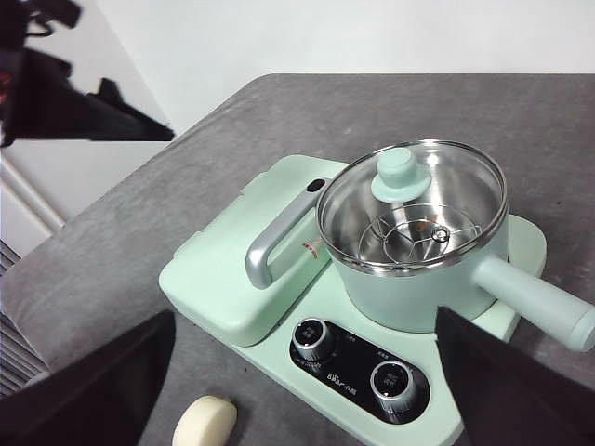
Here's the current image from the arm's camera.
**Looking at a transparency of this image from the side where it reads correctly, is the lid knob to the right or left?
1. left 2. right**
2. right

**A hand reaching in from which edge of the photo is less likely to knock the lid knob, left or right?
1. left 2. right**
1. left

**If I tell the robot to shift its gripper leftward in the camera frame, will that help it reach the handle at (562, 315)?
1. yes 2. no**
2. no

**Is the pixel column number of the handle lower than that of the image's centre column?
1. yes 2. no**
2. no

